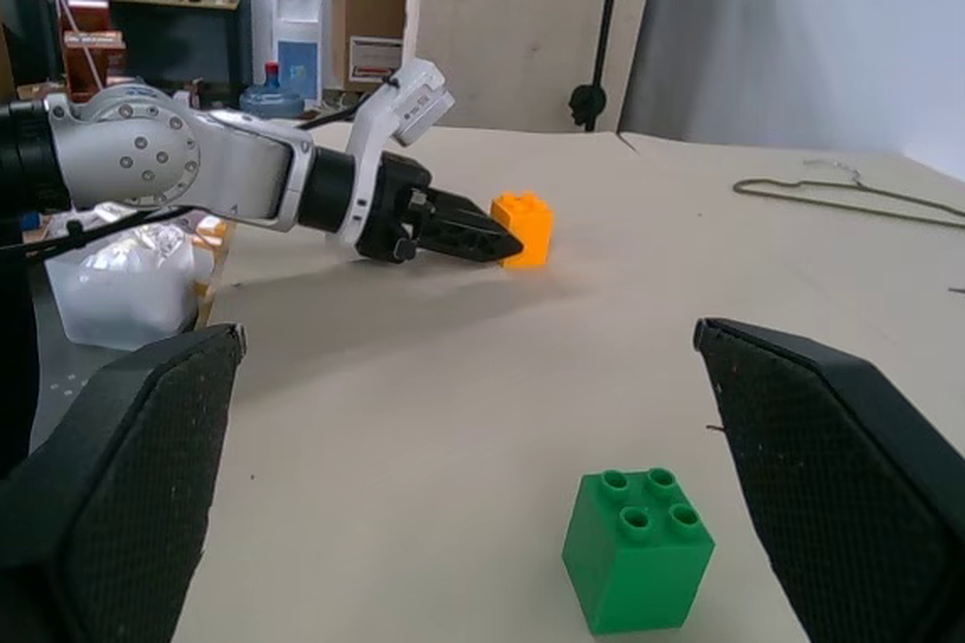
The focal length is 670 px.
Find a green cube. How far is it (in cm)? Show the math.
Location: (639, 542)
Opposite edges: (631, 473), (644, 629)
Size in the image = √((644 − 631)² + (629 − 473)²) = 157 px
Real size ≈ 4.9 cm
Depth = focal length × real size / size in the image = 670 × 4.9 / 157 = 20.9 cm
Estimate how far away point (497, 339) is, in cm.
36.5
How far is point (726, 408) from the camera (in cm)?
9.6
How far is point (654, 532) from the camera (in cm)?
20.4
